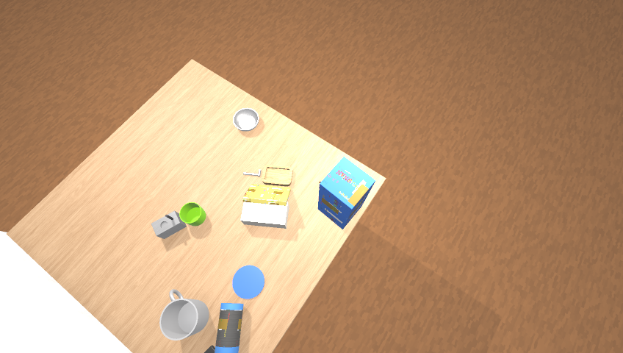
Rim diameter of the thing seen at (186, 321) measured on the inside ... 9.0cm
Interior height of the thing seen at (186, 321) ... 9.7cm
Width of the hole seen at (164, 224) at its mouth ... 2.2cm
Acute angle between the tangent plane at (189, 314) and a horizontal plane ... 0°
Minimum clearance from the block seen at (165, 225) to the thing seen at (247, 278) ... 21.9cm
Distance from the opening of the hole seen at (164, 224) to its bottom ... 0.5cm
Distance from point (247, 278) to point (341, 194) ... 39.9cm
